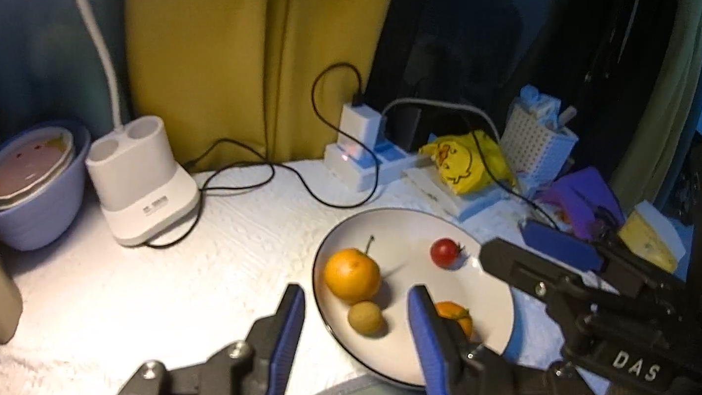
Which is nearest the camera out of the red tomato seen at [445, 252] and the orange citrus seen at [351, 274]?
Closer: the orange citrus
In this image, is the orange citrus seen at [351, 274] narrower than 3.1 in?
yes
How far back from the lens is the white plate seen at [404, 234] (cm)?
The depth is 29.8 cm.
